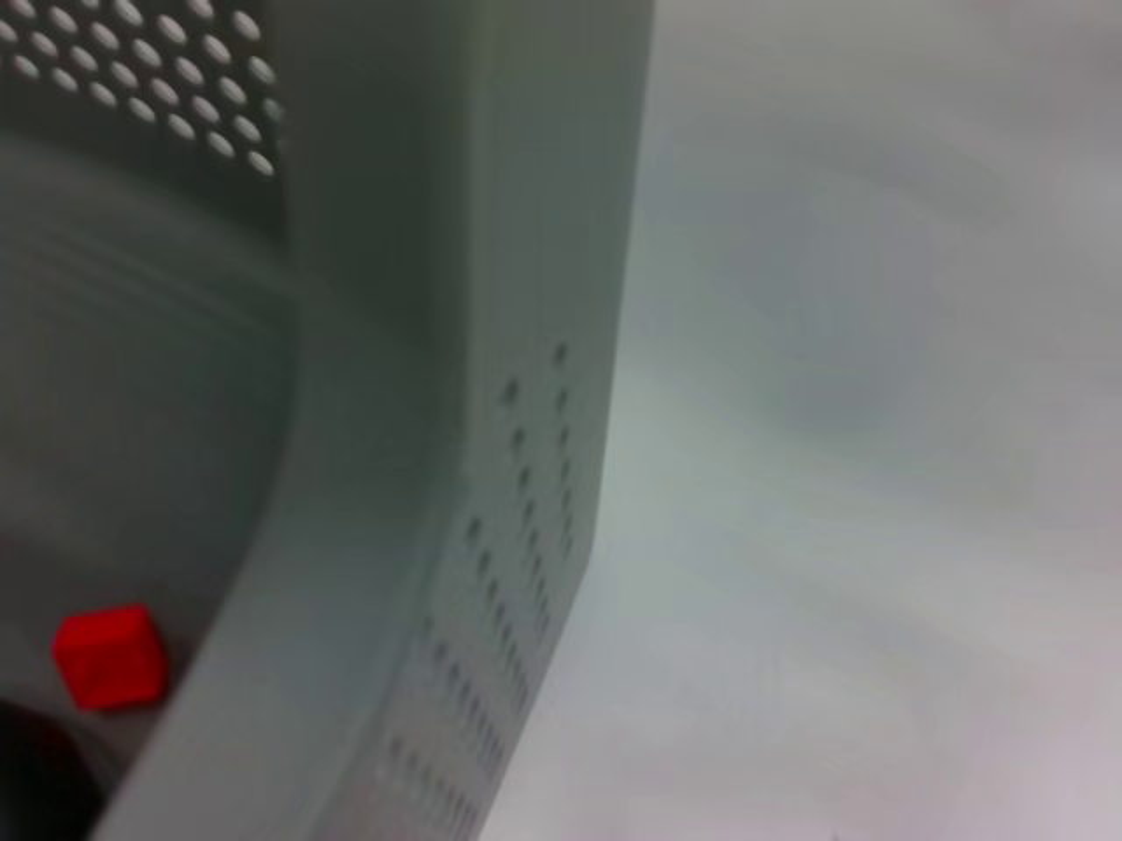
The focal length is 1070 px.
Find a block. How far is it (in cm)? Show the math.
Pixel: (111, 654)
Edge pixels: (103, 610), (120, 712)
Size in the image = √((120 - 103)² + (712 - 610)²) = 103 px
Real size ≈ 2.0 cm
Distance from the camera = focal length · real size / size in the image = 1070 · 2.0 / 103 = 20.8 cm
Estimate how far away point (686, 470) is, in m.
0.225
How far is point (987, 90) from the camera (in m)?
0.262
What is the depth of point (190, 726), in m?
0.056
